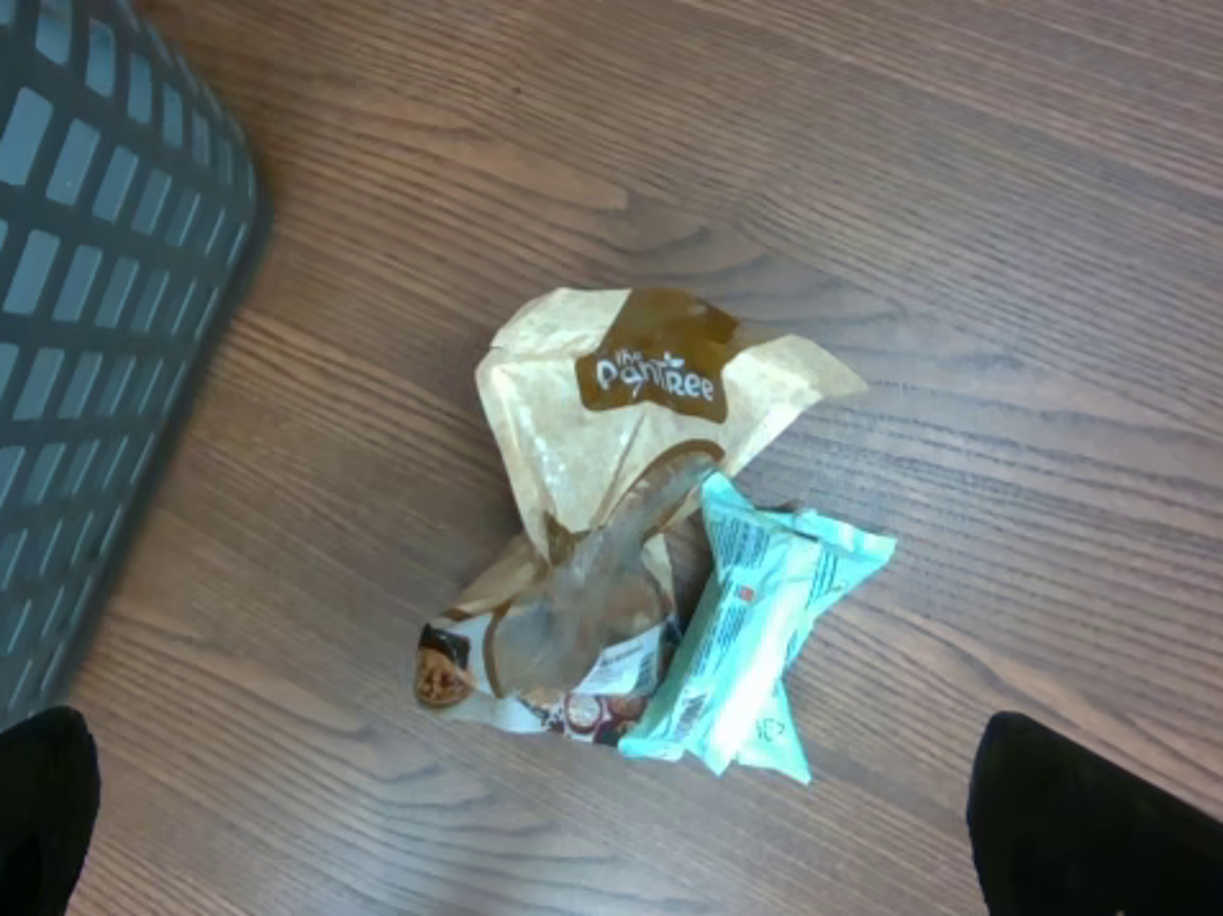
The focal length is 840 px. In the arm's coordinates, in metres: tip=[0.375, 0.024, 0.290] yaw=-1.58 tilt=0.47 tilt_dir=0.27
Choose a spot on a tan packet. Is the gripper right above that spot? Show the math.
Tan packet: at (637, 386)
Going straight down, the gripper lands at: (600, 553)
Offset right in the picture: about 0.013 m
Offset up in the picture: about 0.063 m
Picture right, in the arm's axes = (cos(yaw), sin(yaw)) = (cos(-1.58), sin(-1.58)) = (-0.009, -1.000)
Picture up, in the arm's axes = (-sin(yaw), cos(yaw)) = (1.000, -0.009)
Move = offset right * picture right + offset up * picture up = 0.013 * (-0.009, -1.000) + 0.063 * (1.000, -0.009) = (0.063, -0.014) m
New position = tip + move = (0.375, 0.024) + (0.063, -0.014) = (0.438, 0.010) m
Length of the move = sqrt(0.063^2 + (-0.014)^2) = 0.065 m
Lined up (within 0.02 m)? 0.065 >= 0.02, so no
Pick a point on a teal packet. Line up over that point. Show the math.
Teal packet: at (790, 555)
Going straight down, the gripper lands at: (600, 553)
Offset right in the picture: about 0.075 m
Offset up in the picture: about -0.002 m
Picture right, in the arm's axes = (cos(yaw), sin(yaw)) = (cos(-1.58), sin(-1.58)) = (-0.009, -1.000)
Picture up, in the arm's axes = (-sin(yaw), cos(yaw)) = (1.000, -0.009)
Move = offset right * picture right + offset up * picture up = 0.075 * (-0.009, -1.000) + (-0.002) * (1.000, -0.009) = (-0.003, -0.075) m
New position = tip + move = (0.375, 0.024) + (-0.003, -0.075) = (0.372, -0.051) m
Length of the move = sqrt((-0.003)^2 + (-0.075)^2) = 0.075 m
Lined up to begin with (within 0.02 m)? 0.075 >= 0.02, so no
